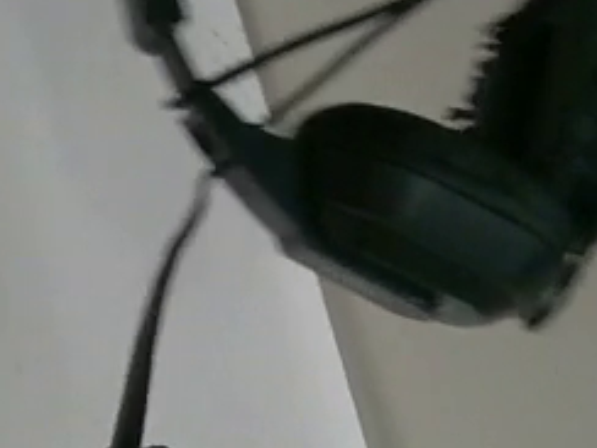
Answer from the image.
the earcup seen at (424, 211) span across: 4.9 centimetres
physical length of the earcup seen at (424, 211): 8.6 centimetres
